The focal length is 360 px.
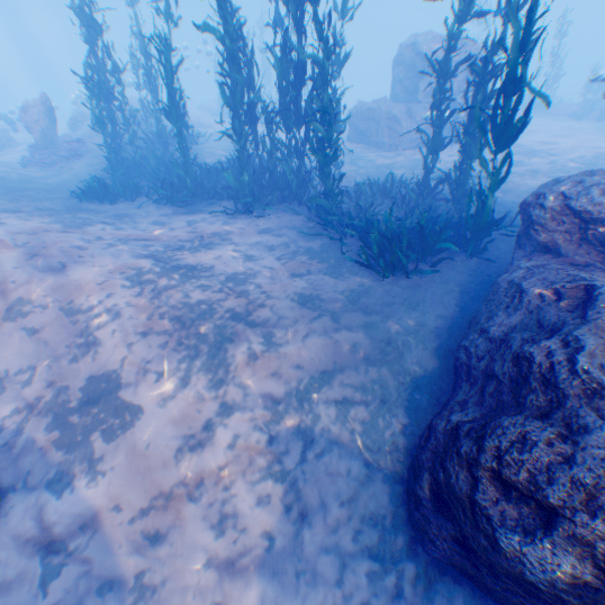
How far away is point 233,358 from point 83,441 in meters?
2.23

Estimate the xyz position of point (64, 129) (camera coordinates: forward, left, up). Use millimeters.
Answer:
(27990, 19154, 13918)

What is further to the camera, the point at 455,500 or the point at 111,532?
the point at 111,532

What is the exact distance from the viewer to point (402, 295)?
6.62m

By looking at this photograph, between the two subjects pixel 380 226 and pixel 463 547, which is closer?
pixel 463 547

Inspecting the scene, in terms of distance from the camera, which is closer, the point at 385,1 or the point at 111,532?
the point at 111,532

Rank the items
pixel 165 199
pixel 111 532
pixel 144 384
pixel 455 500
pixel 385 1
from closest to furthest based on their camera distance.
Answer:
pixel 455 500 → pixel 111 532 → pixel 144 384 → pixel 165 199 → pixel 385 1

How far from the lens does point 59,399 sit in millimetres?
5067

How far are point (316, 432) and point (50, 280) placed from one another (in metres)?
5.13

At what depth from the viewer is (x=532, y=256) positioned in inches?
240

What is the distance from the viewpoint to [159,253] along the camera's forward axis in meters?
7.39

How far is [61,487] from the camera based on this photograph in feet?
14.6

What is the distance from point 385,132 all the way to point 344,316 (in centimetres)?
1398

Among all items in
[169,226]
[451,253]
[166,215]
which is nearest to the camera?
[451,253]

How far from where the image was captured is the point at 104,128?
1153 centimetres

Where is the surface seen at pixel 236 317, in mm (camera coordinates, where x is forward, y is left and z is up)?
(6025, 1109, -247)

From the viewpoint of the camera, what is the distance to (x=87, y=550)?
13.3ft

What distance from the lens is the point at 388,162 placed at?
14.9 meters

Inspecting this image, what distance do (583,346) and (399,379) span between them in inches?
90.5

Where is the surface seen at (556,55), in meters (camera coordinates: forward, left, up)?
(23.35, -16.46, 16.06)

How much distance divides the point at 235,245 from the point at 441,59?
6.36 m

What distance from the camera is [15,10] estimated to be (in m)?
51.5

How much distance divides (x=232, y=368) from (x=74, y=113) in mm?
35738
